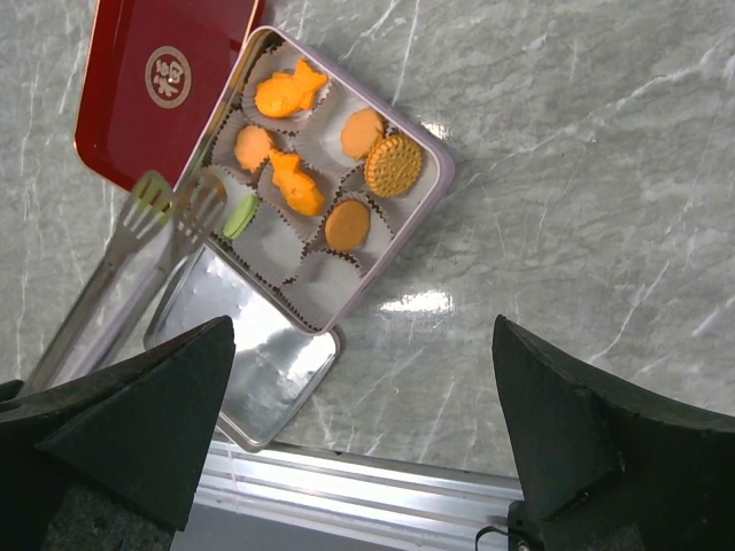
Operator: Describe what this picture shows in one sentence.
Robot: A box of assorted cookies in paper cups sits on a grey marbled surface beside a red tray, a silver tray and metal tongs, with two black gripper fingers at the bottom of the view.
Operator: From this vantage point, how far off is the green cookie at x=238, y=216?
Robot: 404 mm.
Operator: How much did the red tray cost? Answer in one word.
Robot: Unknown
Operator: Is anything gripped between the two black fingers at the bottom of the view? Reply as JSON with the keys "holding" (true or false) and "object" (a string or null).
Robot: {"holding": false, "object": null}
